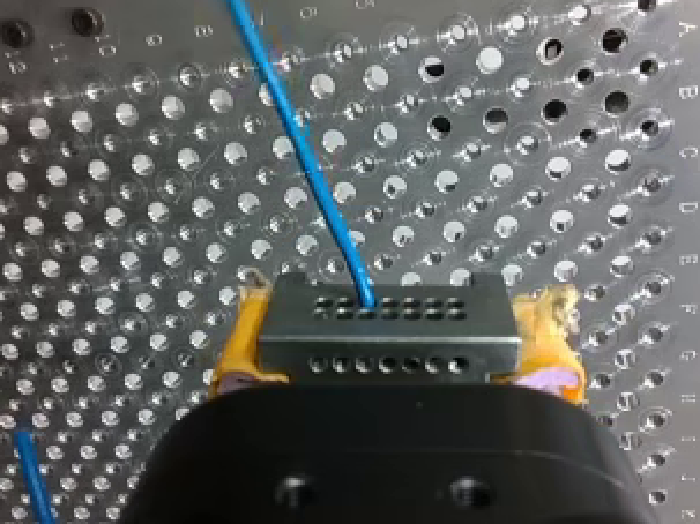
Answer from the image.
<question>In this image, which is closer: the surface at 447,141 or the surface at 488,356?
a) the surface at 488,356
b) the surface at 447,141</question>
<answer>a</answer>
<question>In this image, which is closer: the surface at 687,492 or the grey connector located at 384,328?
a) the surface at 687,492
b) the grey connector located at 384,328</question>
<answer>b</answer>
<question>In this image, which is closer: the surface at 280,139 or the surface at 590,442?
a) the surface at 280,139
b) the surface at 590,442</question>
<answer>b</answer>
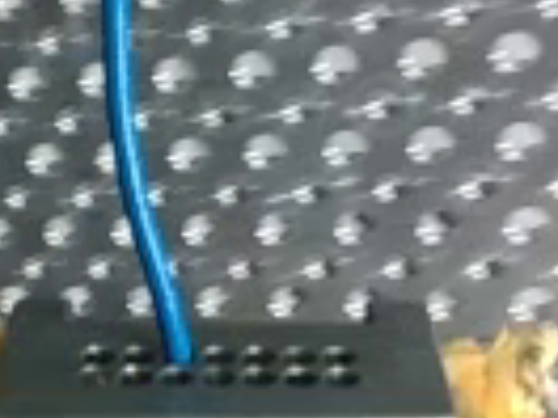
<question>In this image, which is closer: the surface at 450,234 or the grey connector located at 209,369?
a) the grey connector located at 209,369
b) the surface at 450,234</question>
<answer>a</answer>
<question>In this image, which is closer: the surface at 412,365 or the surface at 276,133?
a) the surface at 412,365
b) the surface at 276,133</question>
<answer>a</answer>
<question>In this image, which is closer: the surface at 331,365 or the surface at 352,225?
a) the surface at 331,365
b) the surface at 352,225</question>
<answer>a</answer>
